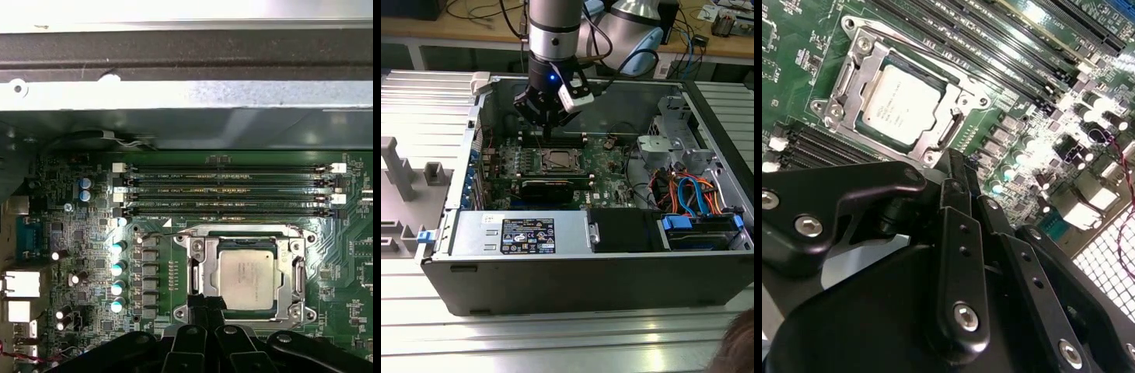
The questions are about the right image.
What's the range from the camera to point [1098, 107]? 8.1 inches.
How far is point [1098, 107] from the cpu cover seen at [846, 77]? 6.4 inches.
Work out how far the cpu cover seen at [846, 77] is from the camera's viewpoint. 7.3 inches.
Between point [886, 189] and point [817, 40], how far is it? 5.2 inches.
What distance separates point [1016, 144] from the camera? 8.8 inches.
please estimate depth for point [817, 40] 7.0 inches.
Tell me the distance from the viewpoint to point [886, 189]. 3.9 inches.
